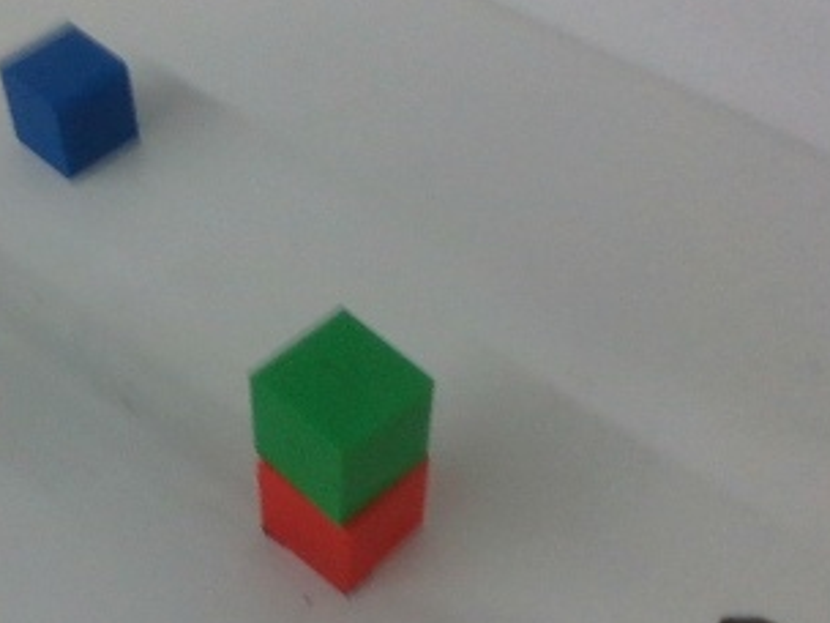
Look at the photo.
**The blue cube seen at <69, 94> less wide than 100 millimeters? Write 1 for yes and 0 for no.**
1

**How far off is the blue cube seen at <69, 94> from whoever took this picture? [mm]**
Approximately 631 millimeters.

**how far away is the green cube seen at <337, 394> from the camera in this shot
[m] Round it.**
Approximately 0.45 meters.

